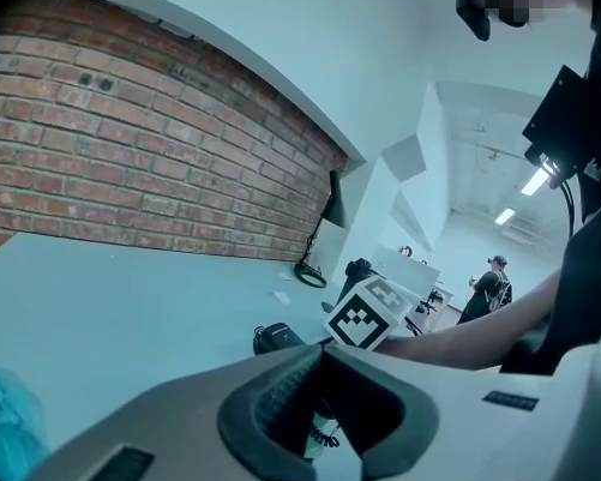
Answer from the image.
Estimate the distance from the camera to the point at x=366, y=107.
Approximately 75.8 centimeters.
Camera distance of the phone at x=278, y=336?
Approximately 29.0 centimeters.
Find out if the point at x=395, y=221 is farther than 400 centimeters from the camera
No.
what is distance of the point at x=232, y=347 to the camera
Approximately 29.9 centimeters.
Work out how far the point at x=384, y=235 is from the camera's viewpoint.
Approximately 193.5 centimeters.
